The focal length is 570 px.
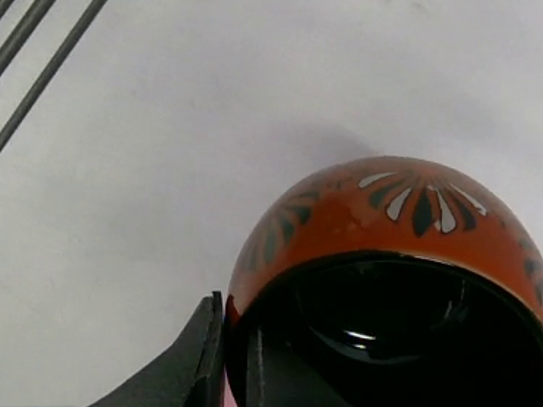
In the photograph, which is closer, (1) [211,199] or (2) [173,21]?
(2) [173,21]

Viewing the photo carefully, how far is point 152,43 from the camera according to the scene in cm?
21.9

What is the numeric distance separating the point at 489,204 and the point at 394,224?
0.030 metres

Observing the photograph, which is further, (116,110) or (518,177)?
(518,177)

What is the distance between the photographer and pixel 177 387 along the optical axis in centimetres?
8.7

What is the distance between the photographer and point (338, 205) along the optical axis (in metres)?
0.121

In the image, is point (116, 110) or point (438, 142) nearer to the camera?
point (116, 110)

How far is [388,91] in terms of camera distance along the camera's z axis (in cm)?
25.5

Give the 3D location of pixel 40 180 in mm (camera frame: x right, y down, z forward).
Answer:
(-89, -9, 220)

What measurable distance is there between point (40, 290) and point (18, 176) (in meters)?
0.049

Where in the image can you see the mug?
[398, 275]

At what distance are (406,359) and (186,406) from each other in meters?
0.091

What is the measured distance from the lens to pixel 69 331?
9.53 inches

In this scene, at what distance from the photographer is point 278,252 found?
119 mm

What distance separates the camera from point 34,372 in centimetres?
24.2

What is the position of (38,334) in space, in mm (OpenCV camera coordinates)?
(-99, 56, 238)

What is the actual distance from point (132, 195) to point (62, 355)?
78 millimetres

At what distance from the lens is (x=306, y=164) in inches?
9.97
